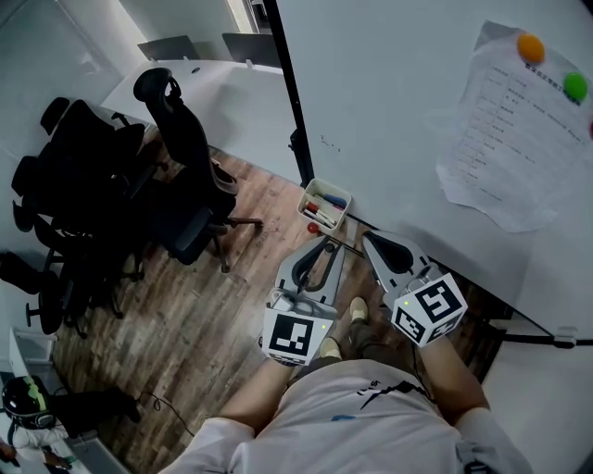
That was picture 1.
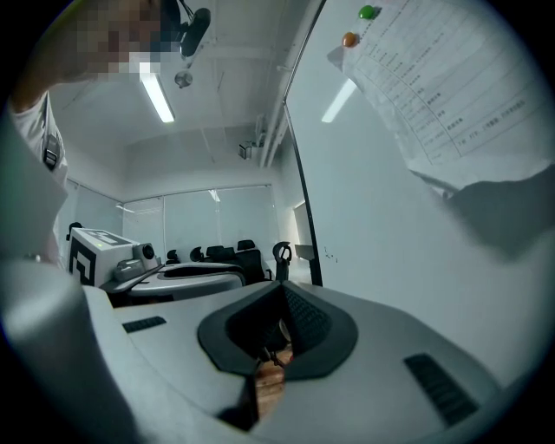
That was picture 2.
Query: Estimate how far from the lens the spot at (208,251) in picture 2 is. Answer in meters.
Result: 1.95 m
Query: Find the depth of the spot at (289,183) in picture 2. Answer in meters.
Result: 2.48 m
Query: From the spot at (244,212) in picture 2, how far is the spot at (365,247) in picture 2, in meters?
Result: 2.40 m
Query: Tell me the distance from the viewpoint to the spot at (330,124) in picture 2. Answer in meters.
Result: 0.20 m
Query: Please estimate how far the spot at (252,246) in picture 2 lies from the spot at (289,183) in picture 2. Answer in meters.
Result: 1.39 m
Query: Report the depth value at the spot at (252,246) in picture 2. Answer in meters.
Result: 2.34 m
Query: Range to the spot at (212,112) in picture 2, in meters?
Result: 1.77 m
